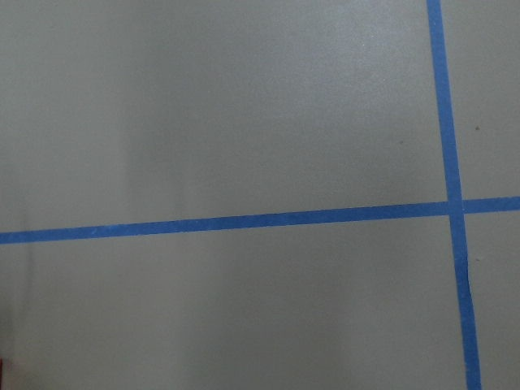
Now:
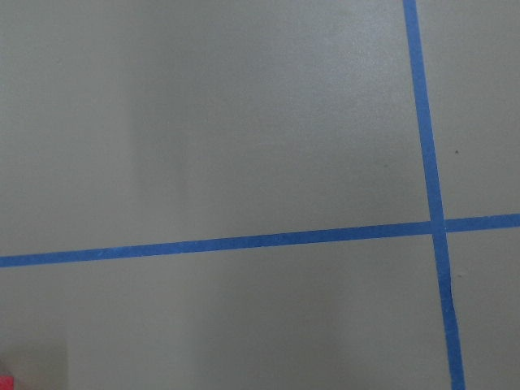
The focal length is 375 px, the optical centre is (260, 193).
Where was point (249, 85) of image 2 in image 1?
[256, 55]
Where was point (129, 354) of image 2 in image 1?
[124, 338]
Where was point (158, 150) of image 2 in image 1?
[157, 123]
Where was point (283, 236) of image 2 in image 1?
[290, 215]
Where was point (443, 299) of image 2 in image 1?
[459, 284]
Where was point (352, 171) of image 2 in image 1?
[365, 148]
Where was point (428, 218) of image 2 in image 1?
[445, 199]
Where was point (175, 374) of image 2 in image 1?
[173, 360]
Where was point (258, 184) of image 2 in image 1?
[265, 160]
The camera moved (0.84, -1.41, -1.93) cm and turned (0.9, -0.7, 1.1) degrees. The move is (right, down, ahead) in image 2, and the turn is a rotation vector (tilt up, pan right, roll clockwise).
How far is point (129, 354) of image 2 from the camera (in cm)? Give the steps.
In image 1: (124, 338)
Lens distortion: small
Corrected for the turn = (124, 338) rotated by (-0.9, 0.7, -1.1) degrees = (131, 347)
Disparity in y = 347 - 354 = -7 px, too small to triangulate
Depth: about 32.2 cm
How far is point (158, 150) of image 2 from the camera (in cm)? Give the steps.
In image 1: (157, 123)
Lens distortion: small
Corrected for the turn = (157, 123) rotated by (-0.9, 0.7, -1.1) degrees = (161, 131)
Disparity in y = 131 - 150 = -19 px
Pixels from centre = 131 - 193 = -62 px
Depth = (focal length * move down - pixels from centre * move ahead) / disparity = (375 * (-1.41) - (-62) * (-1.93)) / (-19) = (-528.75 - 119.66) / (-19) = -648.41 / (-19) = 34.1 cm
